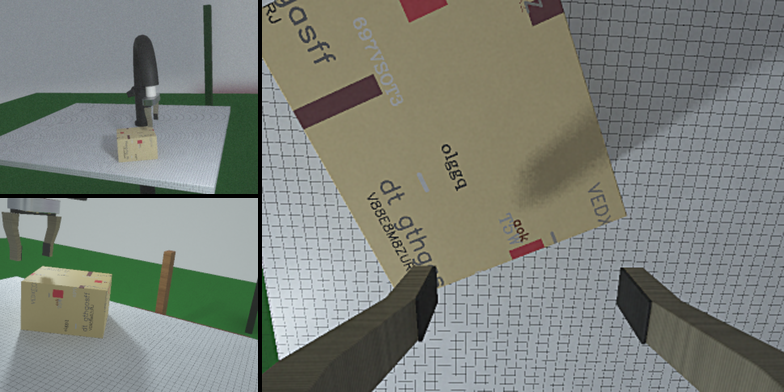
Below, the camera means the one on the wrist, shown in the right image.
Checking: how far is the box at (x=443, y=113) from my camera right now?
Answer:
Approximately 14.2 centimeters
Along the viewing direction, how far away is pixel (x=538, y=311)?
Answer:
Approximately 27.9 centimeters
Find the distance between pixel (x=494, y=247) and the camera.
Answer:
Approximately 16.0 centimeters
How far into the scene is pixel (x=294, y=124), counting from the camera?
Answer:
Approximately 22.4 centimeters
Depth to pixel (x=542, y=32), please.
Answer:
Approximately 13.9 centimeters
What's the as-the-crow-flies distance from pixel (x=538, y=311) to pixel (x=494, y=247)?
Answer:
Approximately 14.7 centimeters
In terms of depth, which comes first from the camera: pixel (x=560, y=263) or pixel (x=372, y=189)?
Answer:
Pixel (x=372, y=189)
